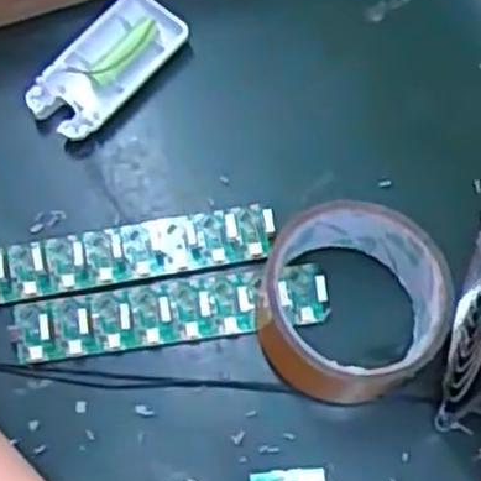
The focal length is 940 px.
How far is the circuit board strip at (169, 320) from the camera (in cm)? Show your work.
Opposite edges: (10, 334), (327, 289)
True size ≈ 16.3 cm
Apparent size = √((327 - 10)² + (334 - 289)²) = 320 px
Depth = focal length · true size / apparent size = 940 · 16.3 / 320 = 47.9 cm
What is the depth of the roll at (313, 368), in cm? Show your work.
Opposite edges: (355, 201), (355, 404)
True size ≈ 9.9 cm
Apparent size = 404 - 201 = 203 px
Depth = focal length · true size / apparent size = 940 · 9.9 / 203 = 45.8 cm
